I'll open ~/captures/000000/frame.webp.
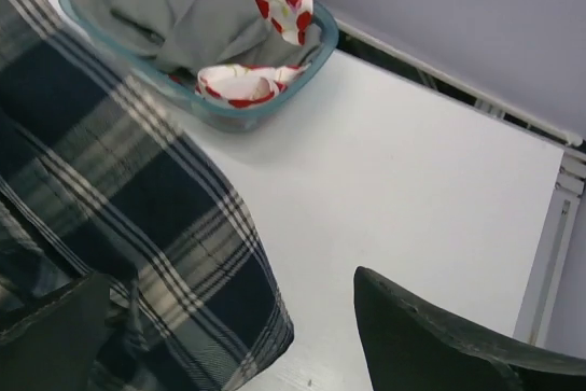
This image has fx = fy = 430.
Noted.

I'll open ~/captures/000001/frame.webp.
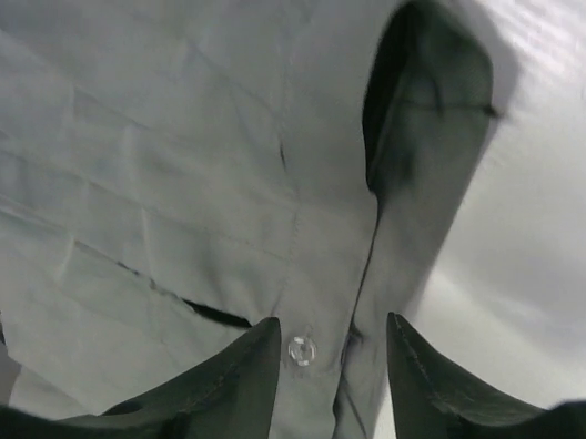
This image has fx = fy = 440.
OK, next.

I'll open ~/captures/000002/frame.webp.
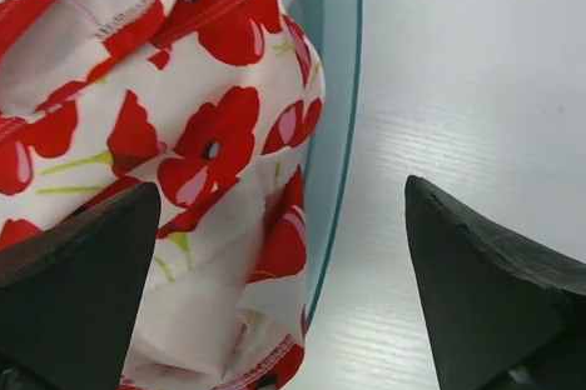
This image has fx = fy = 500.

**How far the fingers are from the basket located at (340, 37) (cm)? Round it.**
14cm

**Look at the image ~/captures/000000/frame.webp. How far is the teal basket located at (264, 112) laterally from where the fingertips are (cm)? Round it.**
3cm right

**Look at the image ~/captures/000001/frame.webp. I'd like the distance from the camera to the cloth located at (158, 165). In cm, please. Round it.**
25cm

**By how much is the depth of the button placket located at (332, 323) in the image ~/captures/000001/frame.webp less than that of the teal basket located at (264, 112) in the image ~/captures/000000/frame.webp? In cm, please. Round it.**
28cm

